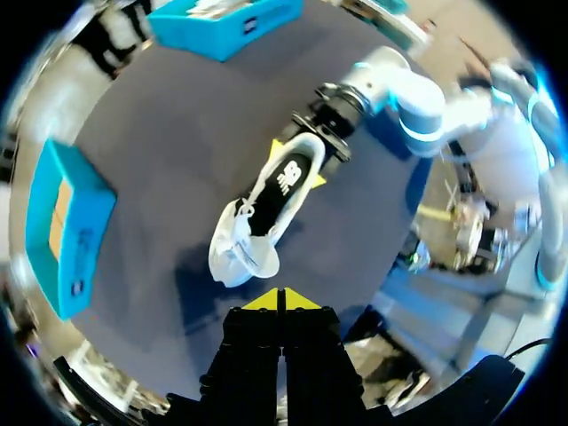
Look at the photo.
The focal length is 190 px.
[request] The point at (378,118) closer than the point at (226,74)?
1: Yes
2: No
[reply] 2
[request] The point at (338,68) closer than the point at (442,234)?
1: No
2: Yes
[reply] 2
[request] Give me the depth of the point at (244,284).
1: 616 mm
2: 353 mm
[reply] 2
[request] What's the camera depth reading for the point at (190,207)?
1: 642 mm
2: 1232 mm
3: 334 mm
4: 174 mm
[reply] 3
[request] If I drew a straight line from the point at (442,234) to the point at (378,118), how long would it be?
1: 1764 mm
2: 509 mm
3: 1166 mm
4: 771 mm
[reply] 1
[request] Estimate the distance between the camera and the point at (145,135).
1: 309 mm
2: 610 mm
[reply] 1
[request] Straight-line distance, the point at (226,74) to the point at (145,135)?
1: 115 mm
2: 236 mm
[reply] 2
